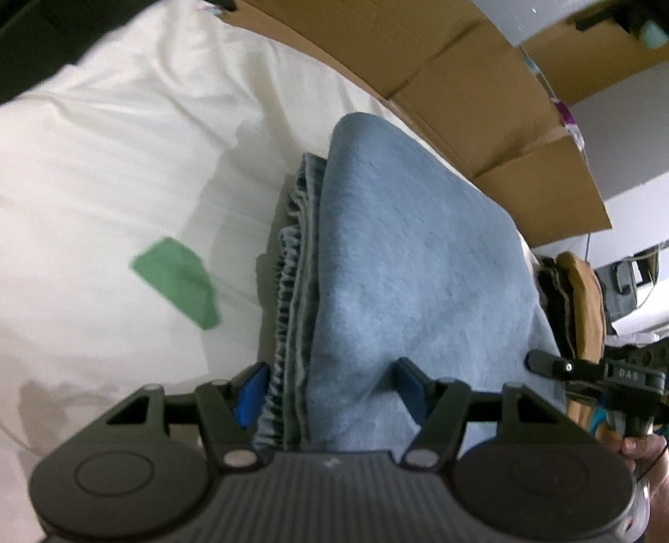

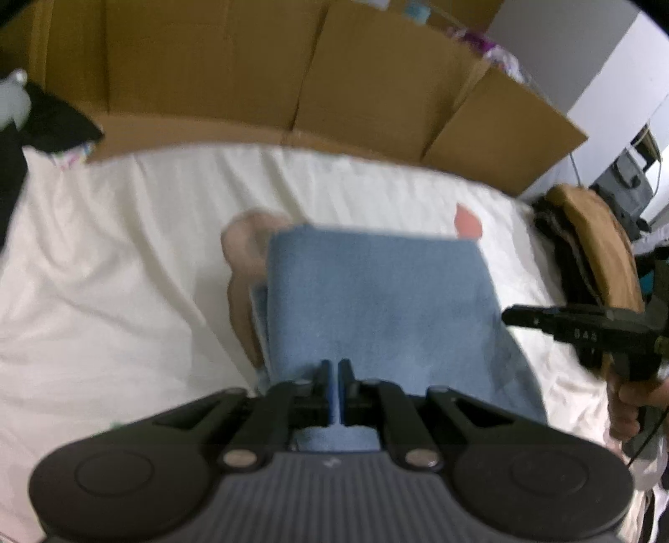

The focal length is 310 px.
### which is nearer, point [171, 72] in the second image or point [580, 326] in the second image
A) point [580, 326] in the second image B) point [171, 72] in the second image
A

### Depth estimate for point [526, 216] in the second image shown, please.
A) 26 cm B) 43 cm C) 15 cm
B

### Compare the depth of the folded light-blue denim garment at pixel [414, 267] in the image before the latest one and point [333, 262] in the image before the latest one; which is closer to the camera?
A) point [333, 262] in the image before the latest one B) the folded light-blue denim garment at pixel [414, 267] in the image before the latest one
A

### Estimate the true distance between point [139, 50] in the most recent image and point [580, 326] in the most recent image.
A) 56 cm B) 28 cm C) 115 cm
A

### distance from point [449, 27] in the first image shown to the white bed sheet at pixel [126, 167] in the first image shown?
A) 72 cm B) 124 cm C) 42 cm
C

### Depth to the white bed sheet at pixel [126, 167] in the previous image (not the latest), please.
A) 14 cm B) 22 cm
A

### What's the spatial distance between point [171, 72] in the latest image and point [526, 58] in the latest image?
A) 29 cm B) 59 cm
B

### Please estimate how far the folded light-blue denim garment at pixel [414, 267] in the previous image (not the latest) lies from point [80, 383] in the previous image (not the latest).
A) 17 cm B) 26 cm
A

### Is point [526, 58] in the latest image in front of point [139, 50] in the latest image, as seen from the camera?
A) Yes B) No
B

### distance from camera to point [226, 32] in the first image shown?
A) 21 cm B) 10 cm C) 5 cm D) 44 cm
A

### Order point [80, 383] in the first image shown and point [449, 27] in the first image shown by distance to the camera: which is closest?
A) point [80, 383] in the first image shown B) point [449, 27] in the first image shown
A

